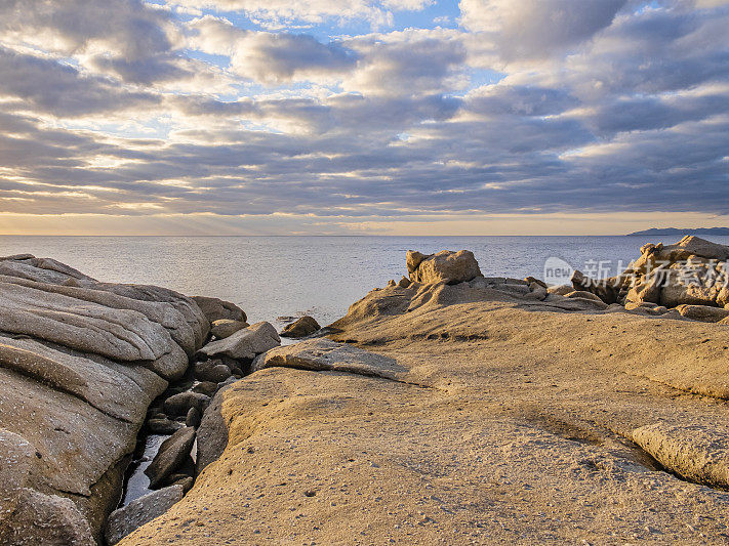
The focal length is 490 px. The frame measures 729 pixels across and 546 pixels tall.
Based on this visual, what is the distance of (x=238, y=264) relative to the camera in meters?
51.9

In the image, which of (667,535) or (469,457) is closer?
(667,535)

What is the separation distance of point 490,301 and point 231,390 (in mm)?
8133

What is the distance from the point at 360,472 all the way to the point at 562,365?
532 centimetres

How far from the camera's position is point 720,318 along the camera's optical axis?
12323mm

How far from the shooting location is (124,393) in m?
8.32

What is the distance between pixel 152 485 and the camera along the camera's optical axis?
6490 millimetres

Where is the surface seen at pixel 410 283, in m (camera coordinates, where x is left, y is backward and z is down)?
(-1.67, -17.73, 0.38)

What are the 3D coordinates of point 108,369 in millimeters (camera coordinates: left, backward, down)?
(4597, -8763, 1732)

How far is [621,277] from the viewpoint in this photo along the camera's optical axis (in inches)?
836

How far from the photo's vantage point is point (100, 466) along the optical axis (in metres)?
6.19

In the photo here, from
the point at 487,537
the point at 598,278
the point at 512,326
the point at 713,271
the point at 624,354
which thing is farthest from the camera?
the point at 598,278

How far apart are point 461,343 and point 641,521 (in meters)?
7.35

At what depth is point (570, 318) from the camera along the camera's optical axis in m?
10.5

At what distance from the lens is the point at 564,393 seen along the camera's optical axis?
684 cm

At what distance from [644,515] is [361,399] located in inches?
154

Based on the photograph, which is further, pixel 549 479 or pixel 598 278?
pixel 598 278

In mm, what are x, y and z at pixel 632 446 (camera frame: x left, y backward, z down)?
(-2679, -4929, 1736)

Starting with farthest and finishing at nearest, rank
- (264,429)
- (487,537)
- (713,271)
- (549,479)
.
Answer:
(713,271)
(264,429)
(549,479)
(487,537)

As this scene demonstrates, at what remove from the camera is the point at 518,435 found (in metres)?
5.12

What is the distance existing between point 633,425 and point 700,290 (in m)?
15.0

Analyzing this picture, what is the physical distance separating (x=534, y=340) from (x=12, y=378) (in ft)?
28.9
